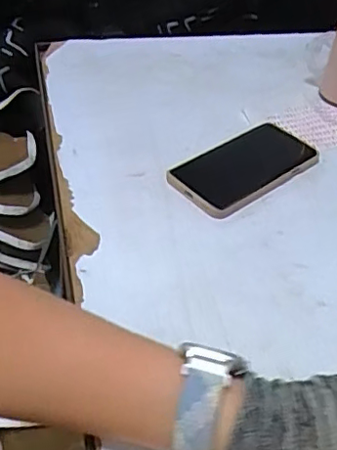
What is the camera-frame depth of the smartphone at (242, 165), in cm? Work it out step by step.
Edges: (190, 199), (305, 142)
Physical size across the line of sight: about 13.3 cm
Size in pixels = sqrt((305 - 190)^2 + (199 - 142)^2) = 128 px
Focal length: about 570 px
Depth = focal length * physical size / size in pixels = 570 * 13.3 / 128 = 59.2 cm
